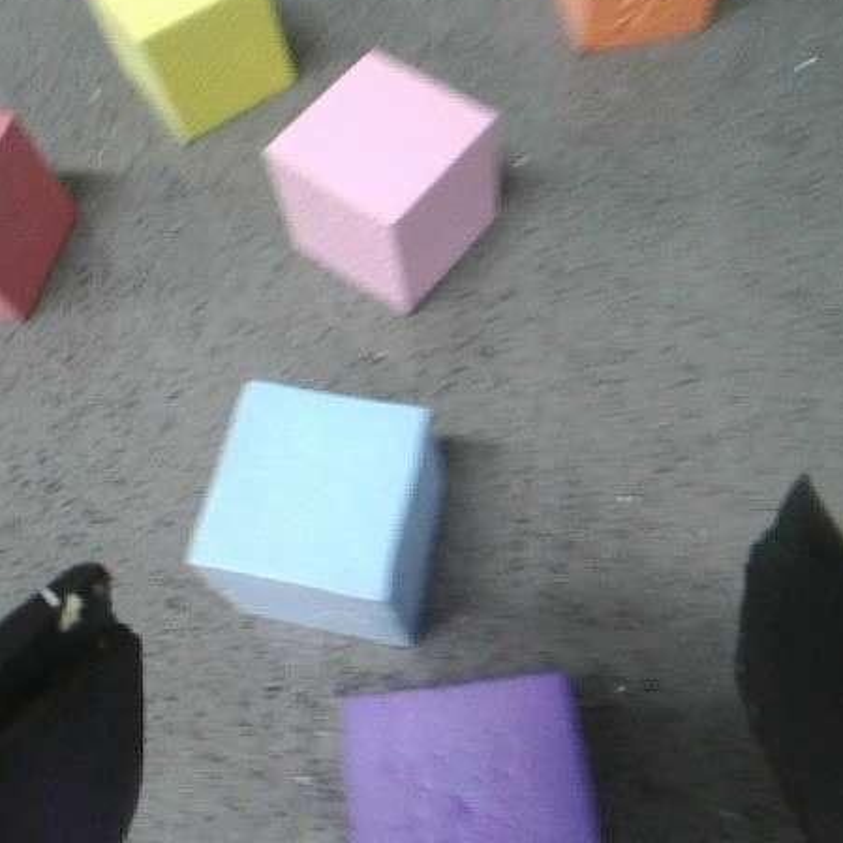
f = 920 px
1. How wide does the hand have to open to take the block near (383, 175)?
8.1 centimeters
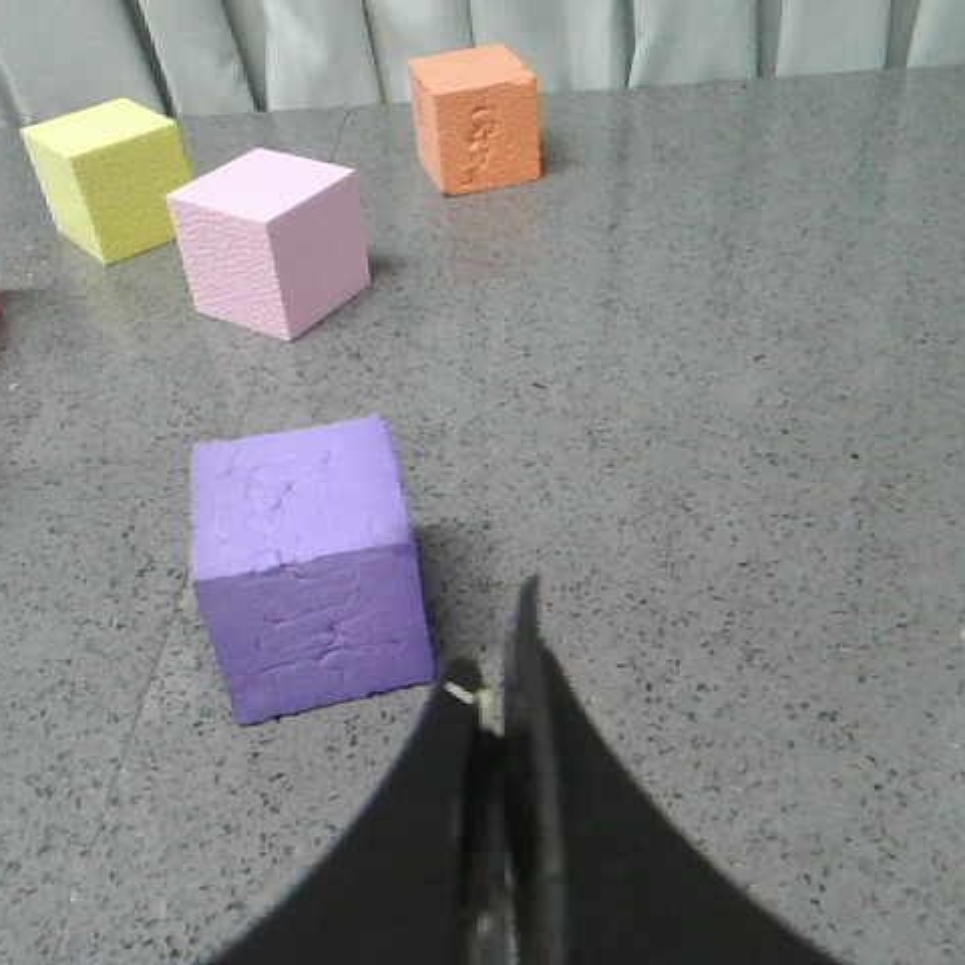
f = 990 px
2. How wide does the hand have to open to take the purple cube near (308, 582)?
5.8 centimeters
